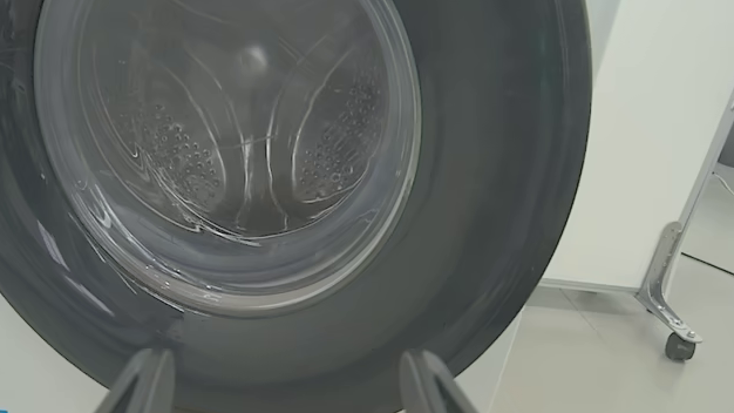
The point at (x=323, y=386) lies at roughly 395 millimetres from the camera.
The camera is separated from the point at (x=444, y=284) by 366 millimetres.
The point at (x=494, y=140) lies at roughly 339 millimetres from the camera.
